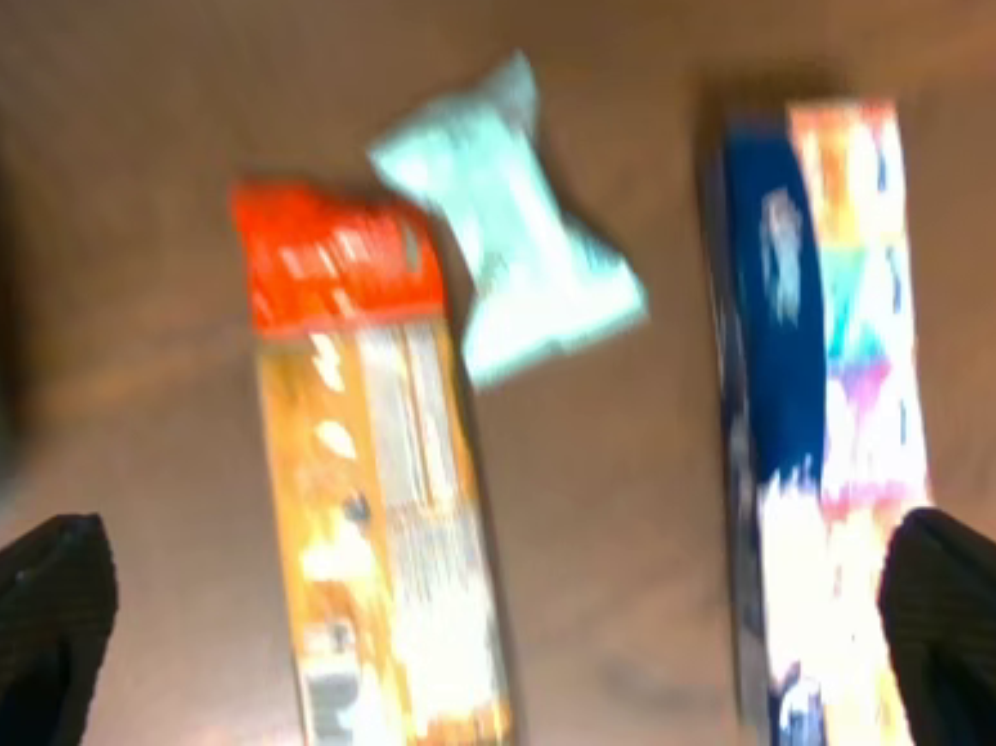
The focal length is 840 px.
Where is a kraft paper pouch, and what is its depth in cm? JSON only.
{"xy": [392, 613], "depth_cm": 34.3}
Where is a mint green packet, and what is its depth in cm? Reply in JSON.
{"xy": [557, 286], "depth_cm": 35.7}
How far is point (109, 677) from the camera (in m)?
0.363
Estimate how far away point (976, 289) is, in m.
0.402
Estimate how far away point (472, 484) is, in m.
0.361
